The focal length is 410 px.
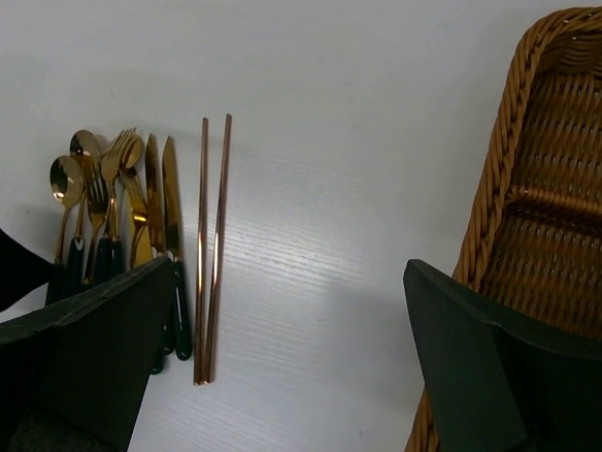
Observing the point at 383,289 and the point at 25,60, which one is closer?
the point at 383,289

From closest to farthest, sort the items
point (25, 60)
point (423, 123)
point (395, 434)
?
1. point (395, 434)
2. point (423, 123)
3. point (25, 60)

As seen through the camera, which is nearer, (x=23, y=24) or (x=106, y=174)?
(x=106, y=174)

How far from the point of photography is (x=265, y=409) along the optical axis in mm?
319

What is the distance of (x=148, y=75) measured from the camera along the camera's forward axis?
384mm

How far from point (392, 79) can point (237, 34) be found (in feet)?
0.493

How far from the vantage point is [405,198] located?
314 mm

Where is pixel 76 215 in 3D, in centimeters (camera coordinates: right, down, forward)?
(-21.3, -1.0, 38.3)

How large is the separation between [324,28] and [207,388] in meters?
0.320

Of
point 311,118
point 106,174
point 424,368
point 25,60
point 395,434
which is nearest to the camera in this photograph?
point 424,368

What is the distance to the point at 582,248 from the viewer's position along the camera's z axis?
0.909 feet

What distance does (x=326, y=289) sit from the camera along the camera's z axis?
0.319 metres

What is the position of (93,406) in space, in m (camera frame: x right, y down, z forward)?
(-0.049, 0.042, 0.096)

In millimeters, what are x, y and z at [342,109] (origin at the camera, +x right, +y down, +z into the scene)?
(35, -97, 335)

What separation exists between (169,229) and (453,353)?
29.7 cm

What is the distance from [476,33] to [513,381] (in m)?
0.321

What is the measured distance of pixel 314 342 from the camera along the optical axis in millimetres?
316

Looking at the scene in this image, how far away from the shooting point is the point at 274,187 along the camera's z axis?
0.340 metres

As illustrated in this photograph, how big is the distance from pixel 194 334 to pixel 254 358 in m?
0.055

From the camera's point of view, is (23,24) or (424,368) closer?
(424,368)

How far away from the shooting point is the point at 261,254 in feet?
1.100

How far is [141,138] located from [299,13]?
0.604 feet

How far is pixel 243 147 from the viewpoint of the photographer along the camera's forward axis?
351 mm
